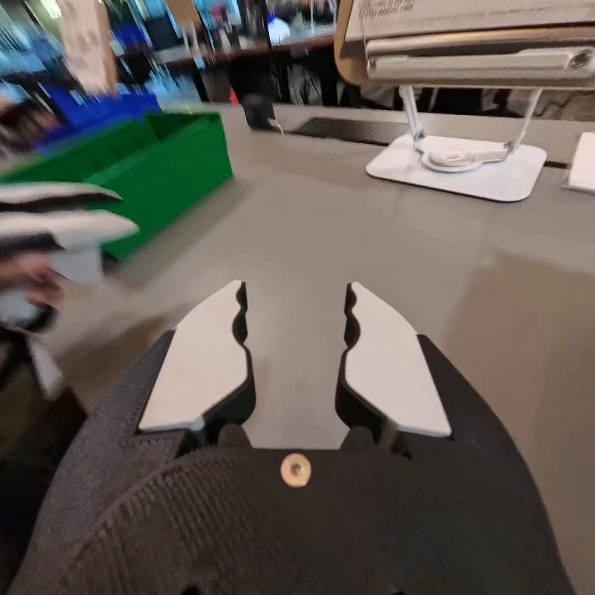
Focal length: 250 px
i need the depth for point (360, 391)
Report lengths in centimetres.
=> Somewhere near 7.1 cm.
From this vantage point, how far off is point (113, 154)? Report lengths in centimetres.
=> Roughly 47.2 cm.
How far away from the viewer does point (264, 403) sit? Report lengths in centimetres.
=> Roughly 20.8 cm from the viewpoint.
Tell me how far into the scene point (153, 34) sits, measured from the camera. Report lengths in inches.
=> It's about 152.6 in away.
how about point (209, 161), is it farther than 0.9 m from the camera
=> no
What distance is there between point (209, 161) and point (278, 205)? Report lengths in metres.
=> My estimate is 0.149 m.
